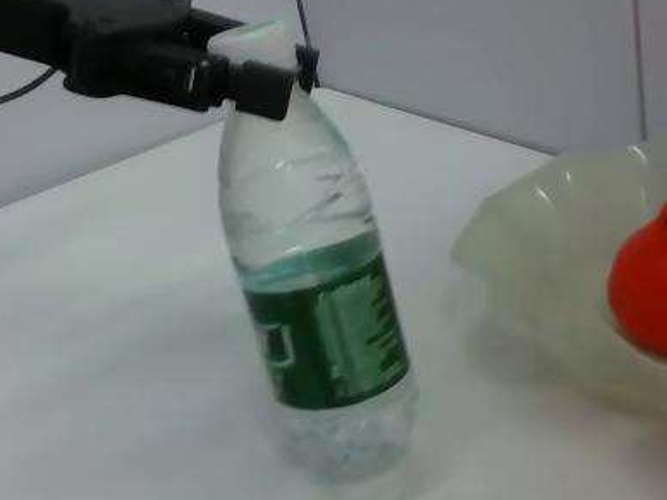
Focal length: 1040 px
Query: farther from camera: the spot at pixel (507,399) than the spot at pixel (294,117)? Format: JSON
Result: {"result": true}
Query: farther from camera: the spot at pixel (66,189) than the spot at pixel (418,337)? Format: JSON
Result: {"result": true}
Query: Find the distance between the spot at pixel (408,172) and the camera. Measure in centimetres. No need to be exact. Format: JSON
Result: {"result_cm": 76}
Query: Does the gap between the lens and the spot at pixel (42,310) exceed 90 cm? Format: JSON
Result: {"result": false}
Query: Range to the spot at pixel (532,100)? Measure in centimetres. No need to be exact. Format: JSON
Result: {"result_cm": 73}
